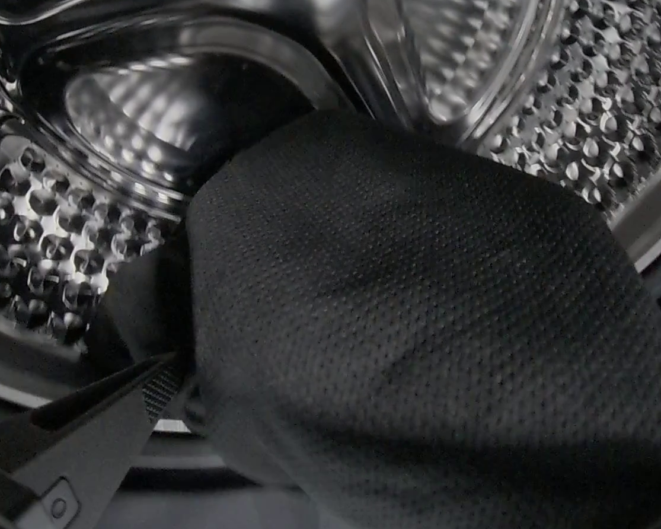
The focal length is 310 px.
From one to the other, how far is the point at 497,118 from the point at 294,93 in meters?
0.23

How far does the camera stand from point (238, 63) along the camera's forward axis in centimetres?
18.6

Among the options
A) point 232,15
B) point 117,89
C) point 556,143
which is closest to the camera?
point 232,15

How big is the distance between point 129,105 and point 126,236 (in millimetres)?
116

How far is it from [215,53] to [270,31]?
43 millimetres

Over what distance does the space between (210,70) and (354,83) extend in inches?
4.49

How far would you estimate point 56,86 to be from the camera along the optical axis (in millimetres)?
167

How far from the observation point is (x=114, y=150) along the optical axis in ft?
0.77

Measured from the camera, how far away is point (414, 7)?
178 millimetres

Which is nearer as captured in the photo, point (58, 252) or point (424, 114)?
point (58, 252)

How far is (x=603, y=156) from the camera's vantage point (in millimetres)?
198

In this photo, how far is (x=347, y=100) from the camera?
22.7 cm

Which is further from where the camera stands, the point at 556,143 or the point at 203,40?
the point at 556,143

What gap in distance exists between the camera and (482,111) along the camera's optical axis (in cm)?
29.2

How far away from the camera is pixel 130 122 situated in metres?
0.22

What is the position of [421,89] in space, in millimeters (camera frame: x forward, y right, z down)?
(246, 86, -157)

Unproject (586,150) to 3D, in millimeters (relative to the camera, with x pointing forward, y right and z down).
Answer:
(211, 228, -88)
